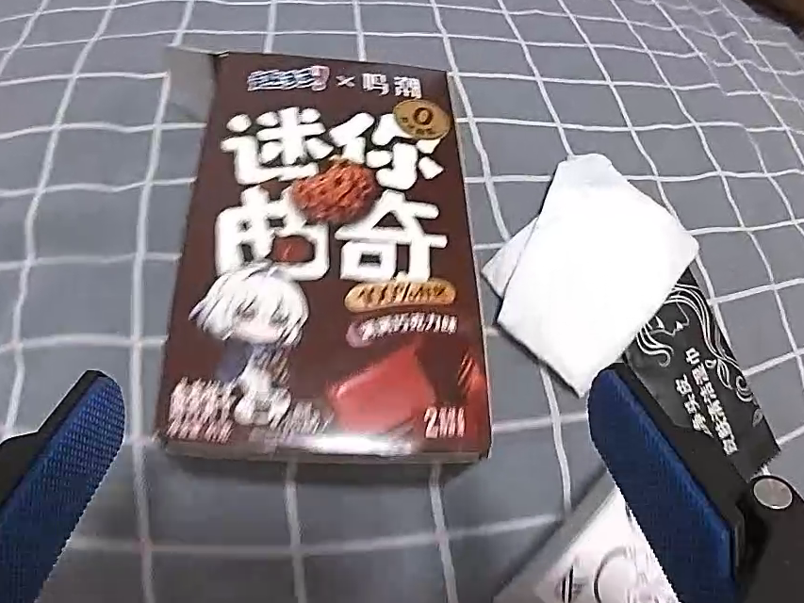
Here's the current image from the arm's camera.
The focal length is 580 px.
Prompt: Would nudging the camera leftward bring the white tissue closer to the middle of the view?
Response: No

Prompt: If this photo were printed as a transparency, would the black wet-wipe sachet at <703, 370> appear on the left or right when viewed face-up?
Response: Right

